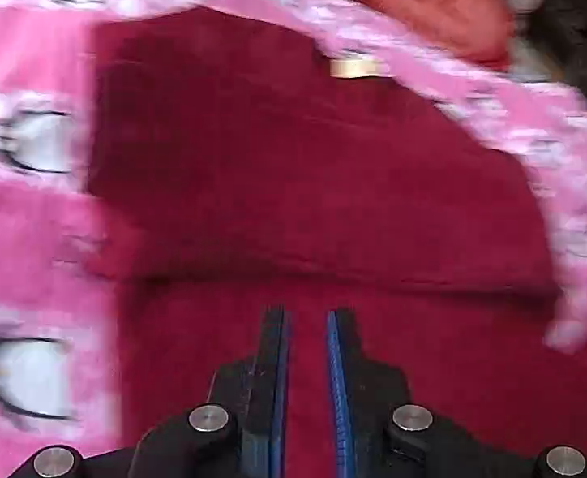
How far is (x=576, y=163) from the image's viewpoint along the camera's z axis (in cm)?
61.5

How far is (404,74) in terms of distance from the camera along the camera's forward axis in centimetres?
49.1

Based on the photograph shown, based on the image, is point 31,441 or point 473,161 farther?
point 473,161

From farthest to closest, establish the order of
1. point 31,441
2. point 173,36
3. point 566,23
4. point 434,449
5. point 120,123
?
1. point 566,23
2. point 173,36
3. point 120,123
4. point 31,441
5. point 434,449

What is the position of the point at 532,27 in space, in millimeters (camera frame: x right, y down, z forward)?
(700, -608, 1248)

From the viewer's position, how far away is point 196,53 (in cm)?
28.2

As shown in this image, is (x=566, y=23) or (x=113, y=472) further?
(x=566, y=23)

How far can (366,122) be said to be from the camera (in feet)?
1.179

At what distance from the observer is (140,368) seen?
0.231 m

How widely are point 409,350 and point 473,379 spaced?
5.8 cm

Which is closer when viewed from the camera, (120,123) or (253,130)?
(120,123)

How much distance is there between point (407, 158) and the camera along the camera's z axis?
362 mm

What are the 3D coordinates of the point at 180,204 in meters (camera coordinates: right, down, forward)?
(-0.062, -0.018, 0.267)

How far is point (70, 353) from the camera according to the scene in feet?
0.738

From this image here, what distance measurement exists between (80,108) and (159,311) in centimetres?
13.4

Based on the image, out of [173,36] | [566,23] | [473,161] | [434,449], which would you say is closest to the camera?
[434,449]

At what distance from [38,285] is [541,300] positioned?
37.0 cm

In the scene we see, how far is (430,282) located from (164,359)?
0.618ft

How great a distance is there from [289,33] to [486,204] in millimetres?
205

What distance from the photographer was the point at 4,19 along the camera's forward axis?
0.262 m

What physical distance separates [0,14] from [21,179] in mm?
120

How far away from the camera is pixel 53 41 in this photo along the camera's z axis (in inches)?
10.64

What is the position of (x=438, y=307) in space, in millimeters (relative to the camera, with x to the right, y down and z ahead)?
(101, 48, 337)
